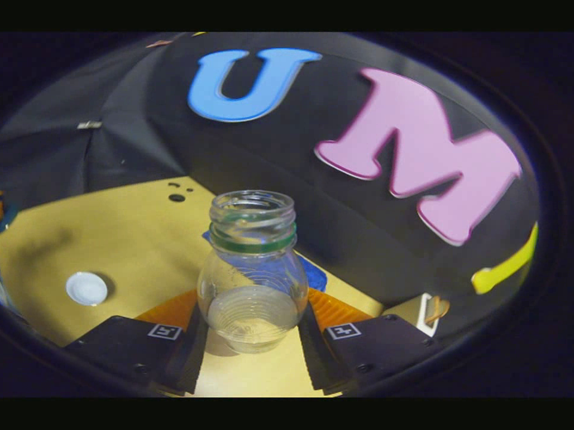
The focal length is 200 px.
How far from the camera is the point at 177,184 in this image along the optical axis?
1.883 ft

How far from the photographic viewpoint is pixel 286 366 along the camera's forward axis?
0.807ft

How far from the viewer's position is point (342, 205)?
1.305 ft

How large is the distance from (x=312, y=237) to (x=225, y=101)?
16.85 inches

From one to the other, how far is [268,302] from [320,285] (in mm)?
376

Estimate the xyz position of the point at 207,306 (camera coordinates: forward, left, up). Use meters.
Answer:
(0.089, 0.041, -0.056)

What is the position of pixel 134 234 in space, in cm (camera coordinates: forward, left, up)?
(33.2, 32.9, -4.0)

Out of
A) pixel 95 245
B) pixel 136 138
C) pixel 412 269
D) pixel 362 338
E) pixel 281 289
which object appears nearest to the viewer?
pixel 362 338

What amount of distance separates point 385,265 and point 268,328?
1.319 ft

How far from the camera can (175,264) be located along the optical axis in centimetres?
33.0

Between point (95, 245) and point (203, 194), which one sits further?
point (203, 194)

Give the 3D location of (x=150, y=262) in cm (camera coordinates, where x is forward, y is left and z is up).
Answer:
(30.2, 25.9, -10.0)

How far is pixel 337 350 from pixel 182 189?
2.065ft

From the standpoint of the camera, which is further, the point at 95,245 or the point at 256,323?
the point at 95,245

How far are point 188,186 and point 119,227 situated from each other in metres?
0.306

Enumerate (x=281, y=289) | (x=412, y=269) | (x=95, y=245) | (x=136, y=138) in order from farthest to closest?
(x=136, y=138) > (x=412, y=269) > (x=95, y=245) > (x=281, y=289)

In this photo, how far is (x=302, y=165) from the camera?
399mm

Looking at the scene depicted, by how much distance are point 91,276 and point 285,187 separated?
1.486 feet

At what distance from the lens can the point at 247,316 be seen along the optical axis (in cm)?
8.6

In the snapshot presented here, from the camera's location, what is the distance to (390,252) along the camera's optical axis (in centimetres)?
38.7

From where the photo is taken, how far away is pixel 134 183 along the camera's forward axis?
1.614ft

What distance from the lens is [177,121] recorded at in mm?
492
